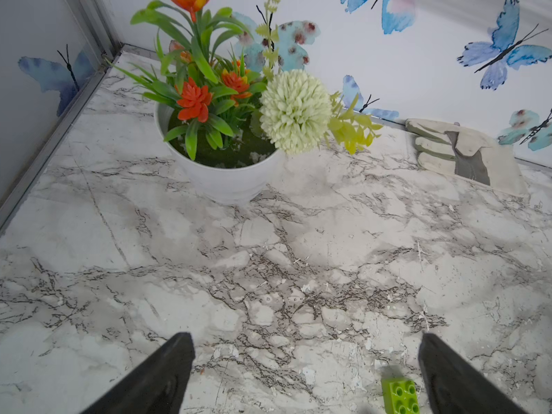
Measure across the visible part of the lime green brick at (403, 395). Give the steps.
Actual size ≈ 3.8 cm
Endpoints: (383, 395), (417, 395)
Size in pixels = 417 - 383 = 34 px
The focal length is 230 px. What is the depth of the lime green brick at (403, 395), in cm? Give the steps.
Distance from the camera = focal length * actual size / size in pixels = 230 * 3.8 / 34 = 25.7 cm
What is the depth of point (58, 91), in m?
0.354
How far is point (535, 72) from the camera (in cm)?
39.3
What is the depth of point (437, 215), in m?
0.397
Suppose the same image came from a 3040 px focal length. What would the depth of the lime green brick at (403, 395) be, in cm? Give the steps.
Distance from the camera = focal length * actual size / size in pixels = 3040 * 3.8 / 34 = 339.8 cm
